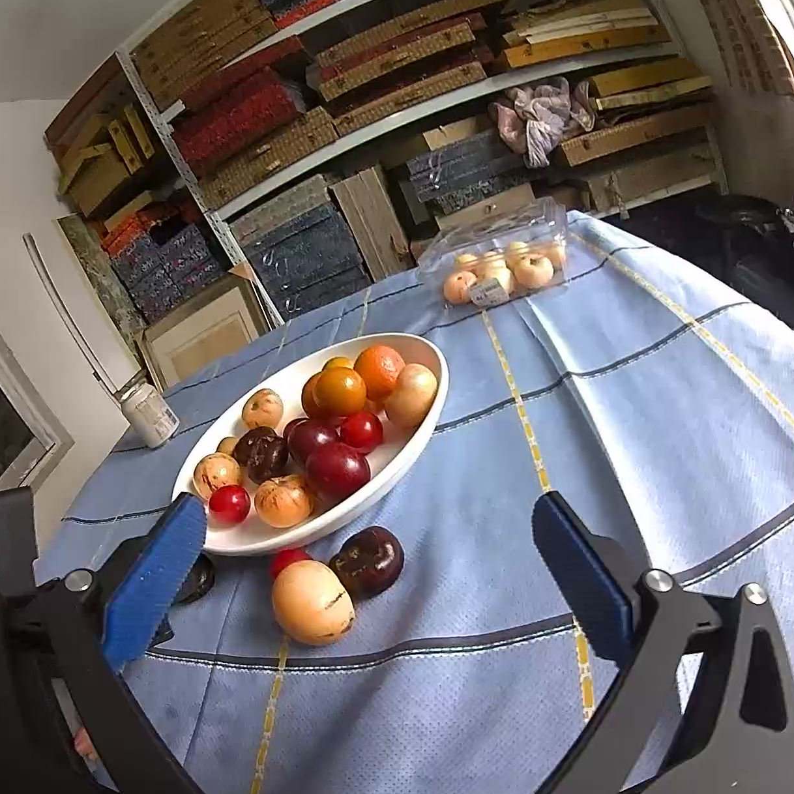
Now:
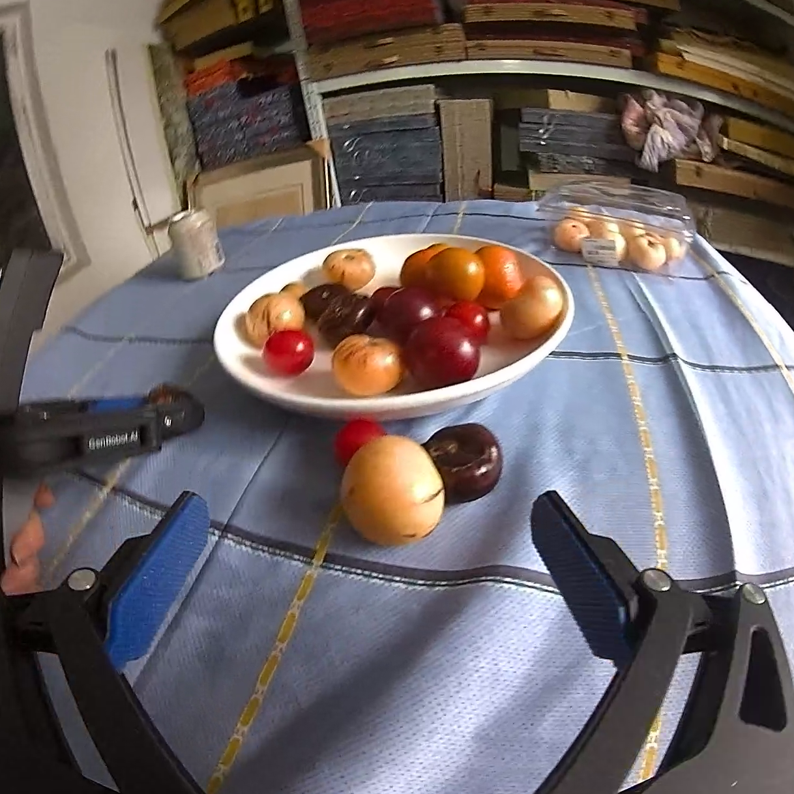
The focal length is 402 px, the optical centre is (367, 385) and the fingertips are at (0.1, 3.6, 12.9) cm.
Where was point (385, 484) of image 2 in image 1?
[294, 604]
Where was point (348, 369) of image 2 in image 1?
[267, 511]
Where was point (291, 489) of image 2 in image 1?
[255, 616]
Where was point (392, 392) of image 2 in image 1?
[310, 516]
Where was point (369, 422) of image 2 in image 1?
[293, 550]
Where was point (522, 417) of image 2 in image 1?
[424, 499]
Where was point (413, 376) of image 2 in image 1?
[320, 499]
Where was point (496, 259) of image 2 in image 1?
[373, 360]
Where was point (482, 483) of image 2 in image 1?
[382, 577]
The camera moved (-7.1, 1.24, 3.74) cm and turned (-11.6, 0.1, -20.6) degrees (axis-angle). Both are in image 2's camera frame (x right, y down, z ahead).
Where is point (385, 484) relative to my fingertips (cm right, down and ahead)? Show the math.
Match in image 1: (294, 604)
Lens distortion: too large to triangulate
Estimated depth ≈ 15.0 cm
Right of the camera = (x - centre x) × depth / focal length = (385 - 367) × 15.0 / 402 = 0.7 cm
Down from the camera = (y - centre y) × depth / focal length = (484 - 385) × 15.0 / 402 = 3.7 cm
From the fingertips = (right, down, depth) - fingertips = (0.7, 3.7, 15.0) - (0.1, 3.6, 12.9) = (0.6, 0.1, 2.1) cm
Between the fingers? no
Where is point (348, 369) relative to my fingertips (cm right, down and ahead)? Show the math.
Match in image 1: (267, 511)
Lens distortion: too large to triangulate
Estimated depth ≈ 22.0 cm
Right of the camera = (x - centre x) × depth / focal length = (348 - 367) × 22.0 / 402 = -1.0 cm
Down from the camera = (y - centre y) × depth / focal length = (369 - 385) × 22.0 / 402 = -0.9 cm
From the fingertips = (right, down, depth) - fingertips = (-1.0, -0.9, 22.0) - (0.1, 3.6, 12.9) = (-1.1, -4.5, 9.1) cm
Between the fingers? no
